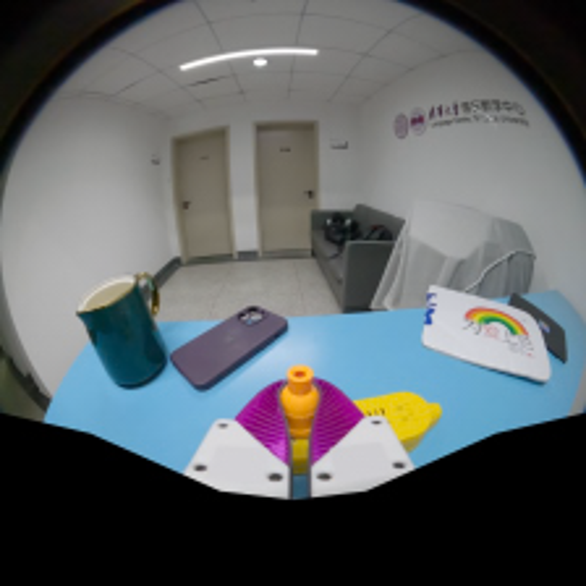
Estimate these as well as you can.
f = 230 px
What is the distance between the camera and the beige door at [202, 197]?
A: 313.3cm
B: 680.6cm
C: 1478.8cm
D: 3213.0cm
A
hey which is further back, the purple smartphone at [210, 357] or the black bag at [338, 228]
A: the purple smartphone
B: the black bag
B
